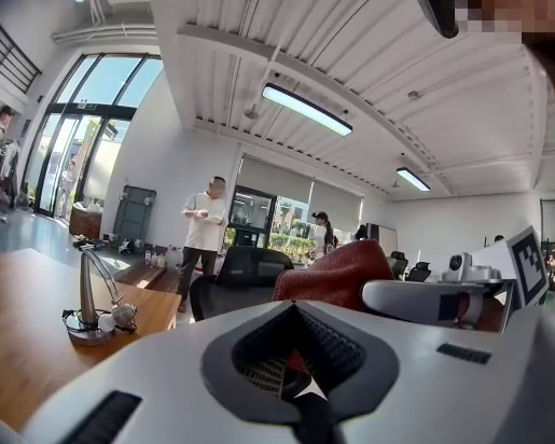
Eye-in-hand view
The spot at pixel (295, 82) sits 1.67 meters from the camera.
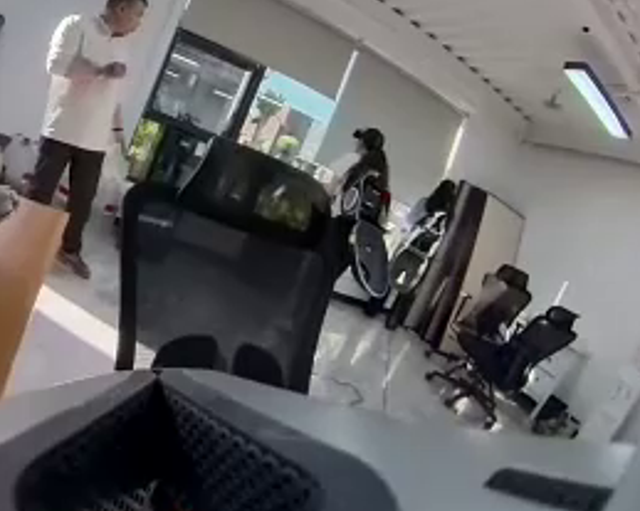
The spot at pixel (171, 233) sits 0.67 meters from the camera.
